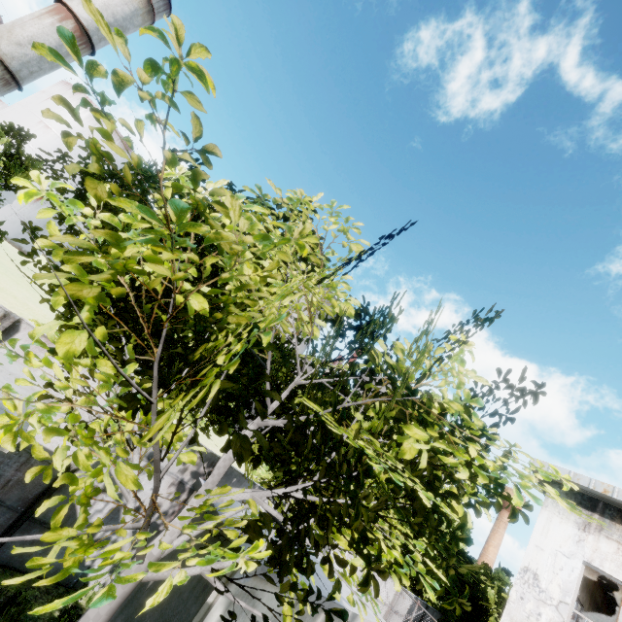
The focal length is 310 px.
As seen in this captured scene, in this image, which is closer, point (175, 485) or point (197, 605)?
point (197, 605)

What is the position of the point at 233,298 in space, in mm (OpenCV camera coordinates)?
(-515, -81, 2072)

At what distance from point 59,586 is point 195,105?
9.93m

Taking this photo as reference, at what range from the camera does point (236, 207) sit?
1.39 metres

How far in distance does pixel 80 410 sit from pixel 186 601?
4231 millimetres

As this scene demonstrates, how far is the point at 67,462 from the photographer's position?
2643 mm

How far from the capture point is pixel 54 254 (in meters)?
1.99

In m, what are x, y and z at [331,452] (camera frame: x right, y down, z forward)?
(0.27, 1.83, 4.02)

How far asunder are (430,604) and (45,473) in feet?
70.5

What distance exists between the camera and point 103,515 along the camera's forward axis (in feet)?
23.1

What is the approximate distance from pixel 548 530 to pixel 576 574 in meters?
1.18

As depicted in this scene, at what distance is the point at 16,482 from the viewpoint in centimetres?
613

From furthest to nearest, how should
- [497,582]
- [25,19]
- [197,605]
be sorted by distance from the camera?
[25,19], [497,582], [197,605]

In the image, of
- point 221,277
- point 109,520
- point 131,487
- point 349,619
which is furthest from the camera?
point 109,520

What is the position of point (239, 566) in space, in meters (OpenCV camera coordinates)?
(-0.41, 1.47, 1.79)

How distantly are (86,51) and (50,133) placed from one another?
3593cm

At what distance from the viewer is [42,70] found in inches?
1570

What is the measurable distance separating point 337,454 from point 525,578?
38.0ft

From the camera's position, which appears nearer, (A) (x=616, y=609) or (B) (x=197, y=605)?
(B) (x=197, y=605)

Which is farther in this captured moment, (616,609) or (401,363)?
(616,609)

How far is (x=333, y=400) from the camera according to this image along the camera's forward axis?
332 cm

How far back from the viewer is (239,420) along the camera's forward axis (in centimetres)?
271

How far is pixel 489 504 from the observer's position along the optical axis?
282 cm
